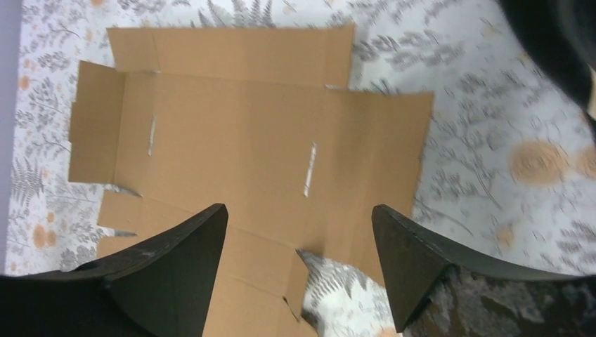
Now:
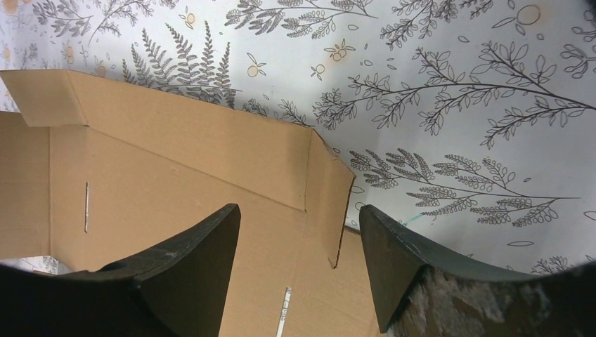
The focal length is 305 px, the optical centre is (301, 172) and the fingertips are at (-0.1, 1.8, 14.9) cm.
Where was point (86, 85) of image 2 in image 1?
[161, 38]
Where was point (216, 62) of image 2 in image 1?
[261, 9]
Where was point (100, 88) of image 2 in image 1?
[172, 37]
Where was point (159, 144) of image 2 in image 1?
[218, 69]
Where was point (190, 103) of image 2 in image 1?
[242, 33]
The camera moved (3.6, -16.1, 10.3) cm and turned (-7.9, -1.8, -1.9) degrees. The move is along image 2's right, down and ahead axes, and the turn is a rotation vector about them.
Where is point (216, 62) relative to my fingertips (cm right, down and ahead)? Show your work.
In image 1: (261, 9)
Lens distortion: small
Without the rotation = (261, 9) rotated by (7.9, 1.8, 1.9) degrees = (274, -50)
Parallax in y = -50 − 62 = -112 px
Pixels from centre = -50 − 172 = -222 px
Depth = (focal length × move down − pixels from centre × move ahead) ÷ parallax = (305 × (-16.1) − (-222) × 10.3) ÷ (-112) = (-4910.5 − (-2286.6)) ÷ (-112) = -2623.9 ÷ (-112) = 23.4 cm
Right of the camera = (x − centre x) × depth ÷ focal length = (216 − 301) × 23.4 ÷ 305 = -6.5 cm
Down from the camera = (y − centre y) × depth ÷ focal length = (62 − 172) × 23.4 ÷ 305 = -8.4 cm
From the fingertips = (right, down, depth) − fingertips = (-6.5, -8.4, 23.4) − (-0.1, 1.8, 14.9) = (-6.4, -10.2, 8.5) cm
Between the fingers? no
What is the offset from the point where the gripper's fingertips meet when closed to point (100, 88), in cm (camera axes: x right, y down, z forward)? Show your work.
In image 1: (172, 37)
Lens distortion: small
Without the rotation = (172, 37) rotated by (7.9, 1.8, 1.9) degrees = (179, -19)
Parallax in y = -19 − 88 = -107 px
Pixels from centre = -19 − 172 = -191 px
Depth = (focal length × move down − pixels from centre × move ahead) ÷ parallax = (305 × (-16.1) − (-191) × 10.3) ÷ (-107) = (-4910.5 − (-1967.3)) ÷ (-107) = -2943.2 ÷ (-107) = 27.5 cm
Right of the camera ≈ -18.4 cm
Down from the camera ≈ -7.7 cm
From the fingertips = (right, down, depth) − fingertips = (-18.4, -7.7, 27.5) − (-0.1, 1.8, 14.9) = (-18.3, -9.5, 12.6) cm
Between the fingers? no
